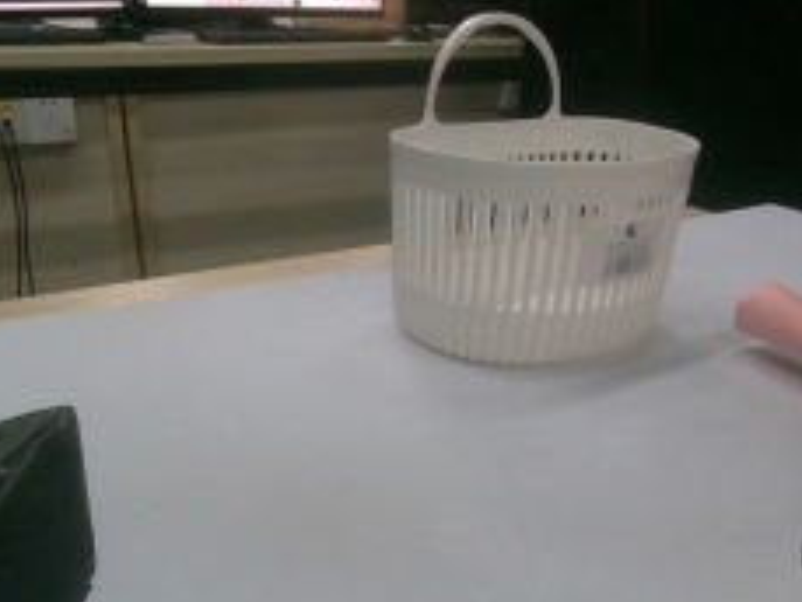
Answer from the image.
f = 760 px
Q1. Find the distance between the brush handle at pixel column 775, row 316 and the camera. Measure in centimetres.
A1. Roughly 37.0cm

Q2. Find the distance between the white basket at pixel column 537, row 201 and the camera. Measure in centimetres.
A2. Roughly 32.8cm

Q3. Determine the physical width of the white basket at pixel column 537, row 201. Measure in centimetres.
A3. Roughly 13.8cm

